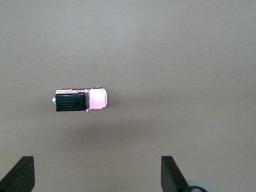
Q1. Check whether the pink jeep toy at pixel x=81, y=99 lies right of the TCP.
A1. No

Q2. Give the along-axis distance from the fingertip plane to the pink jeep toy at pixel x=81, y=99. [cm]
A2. 34.2 cm

